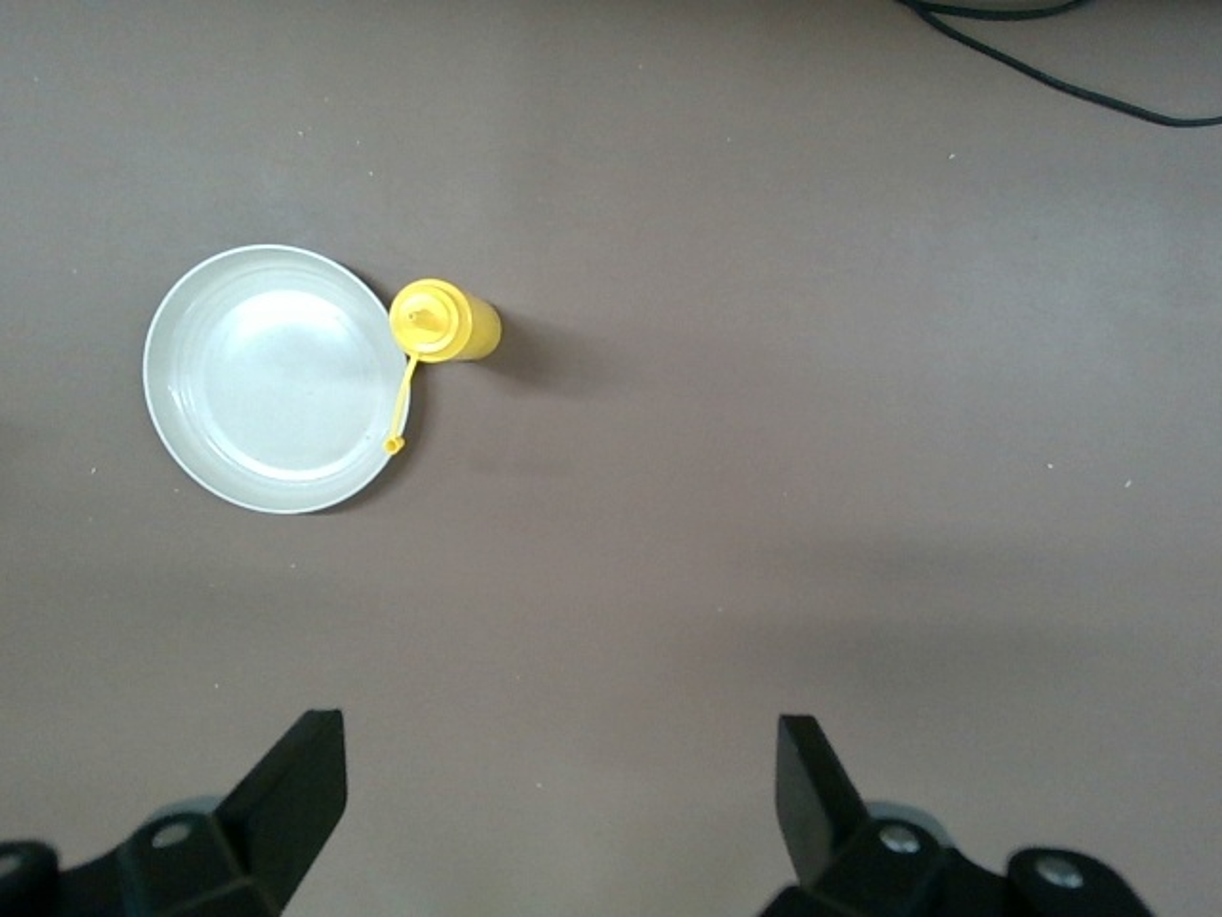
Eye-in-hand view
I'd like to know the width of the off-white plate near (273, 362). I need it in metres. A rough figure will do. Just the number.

0.19

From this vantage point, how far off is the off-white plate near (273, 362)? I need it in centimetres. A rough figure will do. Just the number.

56

